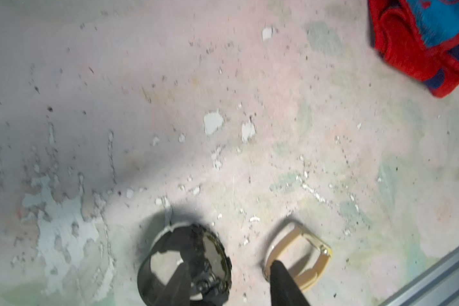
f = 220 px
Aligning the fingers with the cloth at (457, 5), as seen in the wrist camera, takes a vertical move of 104 millimeters up.
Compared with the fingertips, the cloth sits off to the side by 229 millimeters right.
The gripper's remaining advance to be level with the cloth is 190 millimeters.
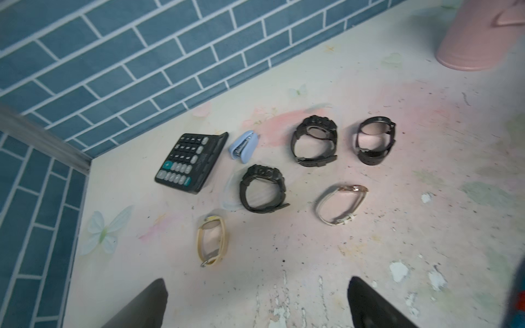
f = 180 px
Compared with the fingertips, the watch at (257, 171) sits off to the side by 2 millimeters right.
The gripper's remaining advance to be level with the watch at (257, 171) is 190 millimeters.
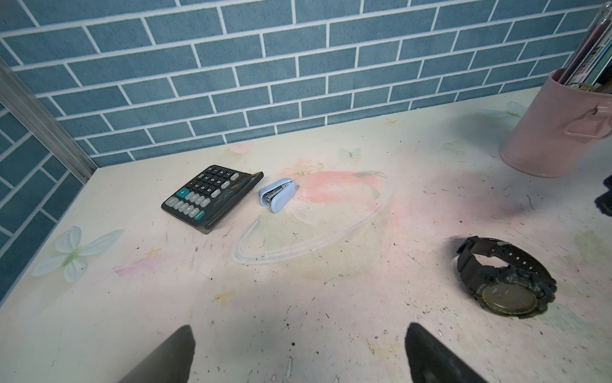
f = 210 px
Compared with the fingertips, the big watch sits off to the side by 199 millimeters right.
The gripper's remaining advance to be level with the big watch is 81 millimeters.
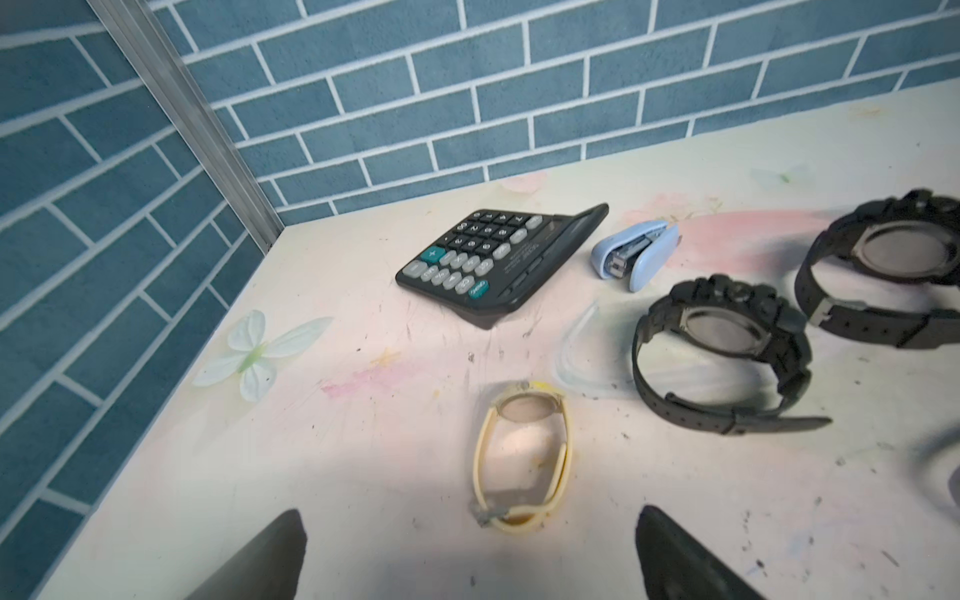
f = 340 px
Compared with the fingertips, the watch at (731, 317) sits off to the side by 130 millimeters right.
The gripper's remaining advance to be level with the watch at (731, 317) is 86 millimeters.
